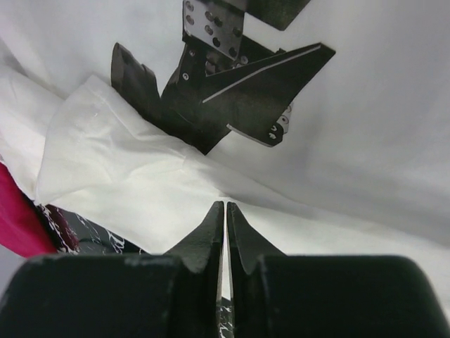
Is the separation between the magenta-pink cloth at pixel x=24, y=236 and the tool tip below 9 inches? Nope.
